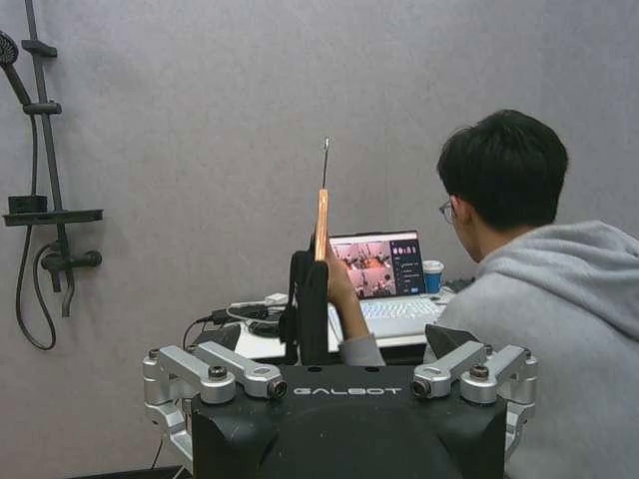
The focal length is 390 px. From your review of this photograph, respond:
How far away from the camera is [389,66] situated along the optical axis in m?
1.463

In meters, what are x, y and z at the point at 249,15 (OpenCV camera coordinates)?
(-0.237, -0.812, 1.388)

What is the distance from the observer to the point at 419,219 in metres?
1.565

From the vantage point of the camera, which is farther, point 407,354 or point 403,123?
point 403,123

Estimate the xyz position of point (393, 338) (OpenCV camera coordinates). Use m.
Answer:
(0.217, 0.266, 1.088)

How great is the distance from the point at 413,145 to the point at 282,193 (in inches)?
21.35

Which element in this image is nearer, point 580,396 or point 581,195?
point 580,396

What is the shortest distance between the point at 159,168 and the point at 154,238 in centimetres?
26.1

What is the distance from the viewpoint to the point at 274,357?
3.357 feet

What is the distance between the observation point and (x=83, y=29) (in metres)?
1.342

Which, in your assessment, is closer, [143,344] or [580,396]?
[580,396]

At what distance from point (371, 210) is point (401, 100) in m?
0.431

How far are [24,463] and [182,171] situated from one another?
132.0 cm

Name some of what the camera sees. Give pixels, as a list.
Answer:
- light wooden hanger (321, 225)

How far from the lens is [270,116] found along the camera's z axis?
1.447 meters

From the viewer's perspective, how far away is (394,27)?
1443 mm

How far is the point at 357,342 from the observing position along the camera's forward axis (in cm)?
65.3

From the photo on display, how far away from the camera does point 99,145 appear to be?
1402 mm
